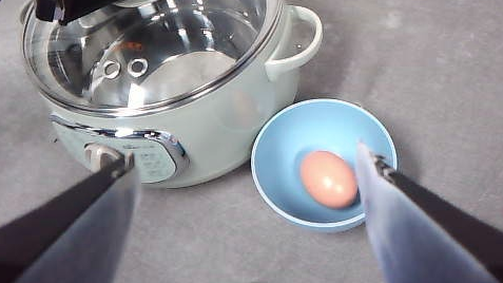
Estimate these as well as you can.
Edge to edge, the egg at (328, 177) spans 5.6 cm.
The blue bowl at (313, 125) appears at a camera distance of 43.8 cm.
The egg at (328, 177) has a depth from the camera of 40.1 cm.
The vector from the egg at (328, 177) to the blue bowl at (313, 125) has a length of 5.5 cm.
